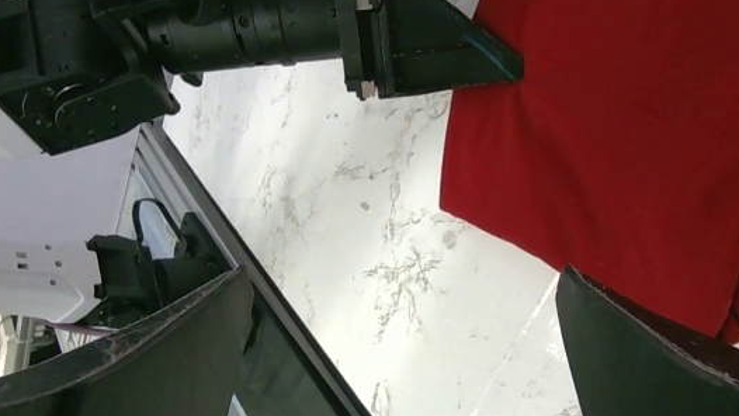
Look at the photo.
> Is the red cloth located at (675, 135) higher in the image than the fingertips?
yes
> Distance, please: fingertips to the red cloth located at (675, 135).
around 0.176m
